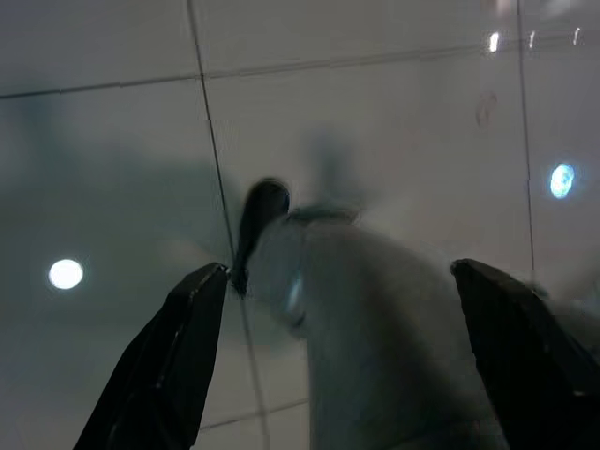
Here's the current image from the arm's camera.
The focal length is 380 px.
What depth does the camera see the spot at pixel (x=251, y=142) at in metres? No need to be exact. About 0.56 metres.
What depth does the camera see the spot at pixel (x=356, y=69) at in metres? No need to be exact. About 0.58 metres.
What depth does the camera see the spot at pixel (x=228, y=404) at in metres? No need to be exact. About 0.63 metres.
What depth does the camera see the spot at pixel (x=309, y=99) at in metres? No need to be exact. About 0.57 metres.
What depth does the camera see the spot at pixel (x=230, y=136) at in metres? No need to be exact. About 0.55 metres.
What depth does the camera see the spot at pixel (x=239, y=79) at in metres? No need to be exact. About 0.54 metres.
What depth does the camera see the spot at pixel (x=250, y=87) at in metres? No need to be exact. About 0.55 metres.
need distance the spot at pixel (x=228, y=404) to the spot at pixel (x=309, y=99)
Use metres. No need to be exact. About 0.51 metres.
